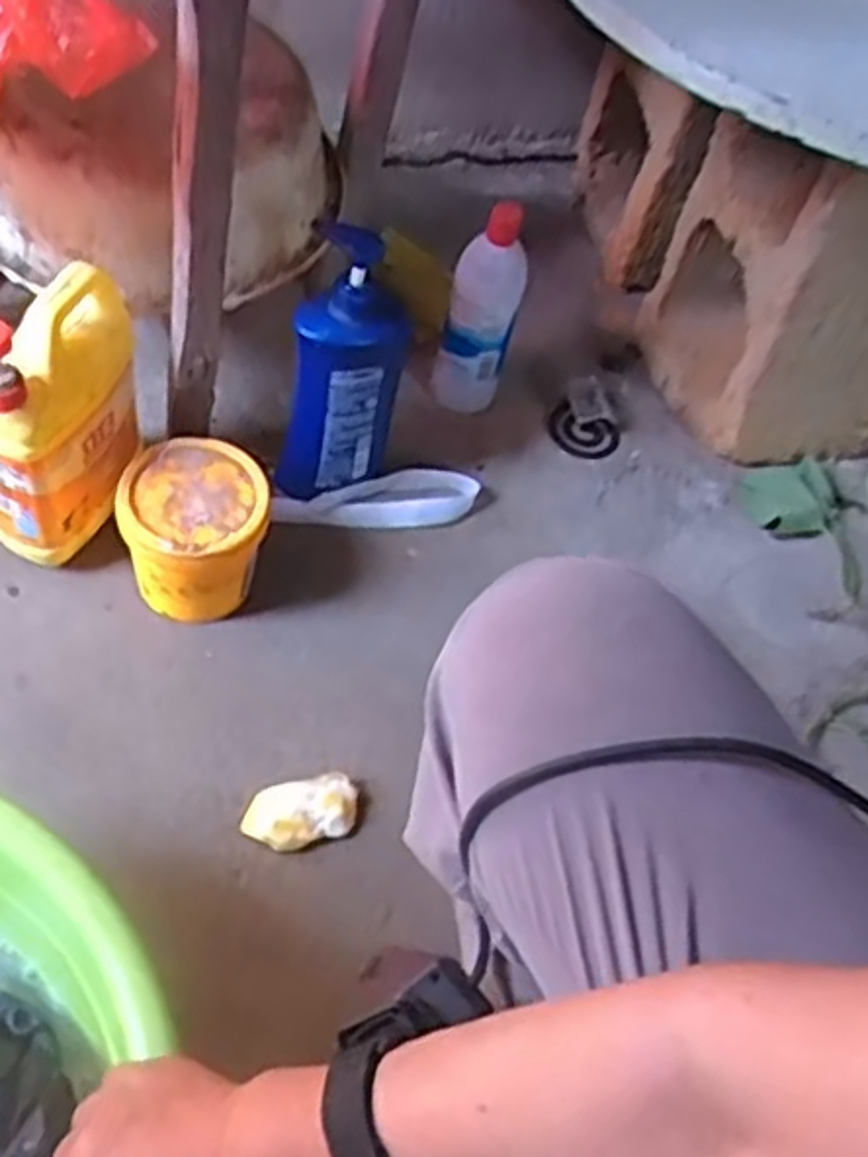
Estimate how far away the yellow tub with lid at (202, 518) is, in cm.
87.6
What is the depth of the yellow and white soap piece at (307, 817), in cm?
80.0
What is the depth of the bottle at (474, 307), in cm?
95.9
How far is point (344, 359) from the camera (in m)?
0.850
